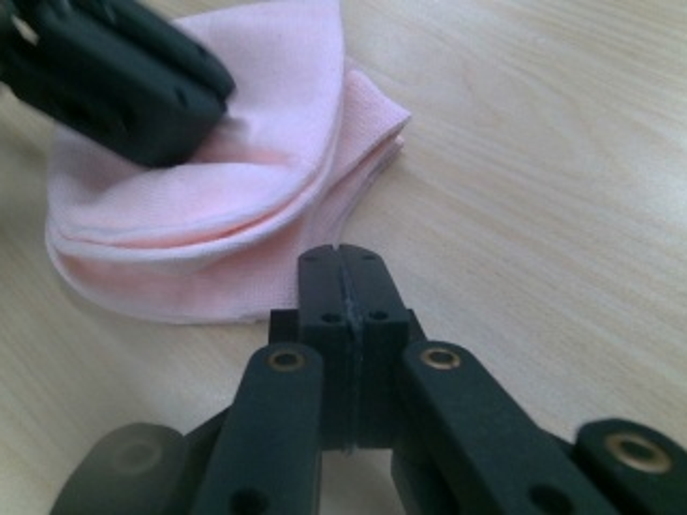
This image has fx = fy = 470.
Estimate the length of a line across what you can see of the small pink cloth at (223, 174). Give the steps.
True size ≈ 8.4 cm
Edge pixels: (89, 297), (347, 62)
Size in the image = √((347 − 89)² + (297 − 62)²) = 349 px
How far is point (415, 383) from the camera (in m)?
0.06
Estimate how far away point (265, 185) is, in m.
0.09
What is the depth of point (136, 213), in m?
0.10
